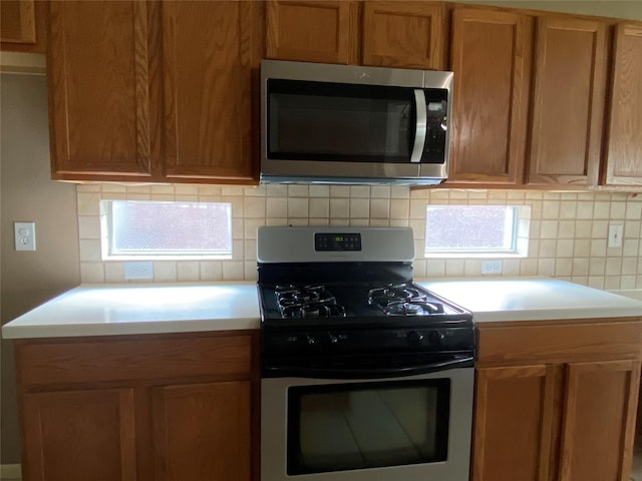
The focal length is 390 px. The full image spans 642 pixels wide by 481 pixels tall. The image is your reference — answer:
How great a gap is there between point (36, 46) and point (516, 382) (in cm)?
214

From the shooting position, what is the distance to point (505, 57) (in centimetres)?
166

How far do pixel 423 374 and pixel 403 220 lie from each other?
32.5 inches

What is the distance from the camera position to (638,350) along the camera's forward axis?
5.23ft

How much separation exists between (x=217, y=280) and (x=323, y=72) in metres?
1.03

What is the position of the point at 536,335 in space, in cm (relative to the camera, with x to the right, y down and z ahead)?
(82, 36, 150)

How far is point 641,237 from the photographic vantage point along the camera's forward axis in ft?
7.22

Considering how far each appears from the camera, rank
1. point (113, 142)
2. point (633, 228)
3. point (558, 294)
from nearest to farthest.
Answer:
point (113, 142) < point (558, 294) < point (633, 228)

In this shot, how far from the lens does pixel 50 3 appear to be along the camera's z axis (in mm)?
1381

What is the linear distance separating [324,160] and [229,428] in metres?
1.01

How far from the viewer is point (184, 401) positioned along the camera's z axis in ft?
4.32

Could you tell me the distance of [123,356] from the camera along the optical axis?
126 centimetres

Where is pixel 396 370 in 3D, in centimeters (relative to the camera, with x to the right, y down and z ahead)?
(26, 44, 135)

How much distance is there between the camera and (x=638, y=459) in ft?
6.75

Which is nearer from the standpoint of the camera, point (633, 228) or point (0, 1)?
point (0, 1)

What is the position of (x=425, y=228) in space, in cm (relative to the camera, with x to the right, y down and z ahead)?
(53, -6, 201)

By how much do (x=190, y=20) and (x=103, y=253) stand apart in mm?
1053

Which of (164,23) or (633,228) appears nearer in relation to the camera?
(164,23)

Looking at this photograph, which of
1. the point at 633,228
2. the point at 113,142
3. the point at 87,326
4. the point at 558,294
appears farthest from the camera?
the point at 633,228

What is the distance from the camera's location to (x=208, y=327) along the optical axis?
1.29 metres

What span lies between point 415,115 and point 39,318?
1464 mm

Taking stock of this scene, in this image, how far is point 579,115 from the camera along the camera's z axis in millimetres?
1726

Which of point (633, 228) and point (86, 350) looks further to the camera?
point (633, 228)
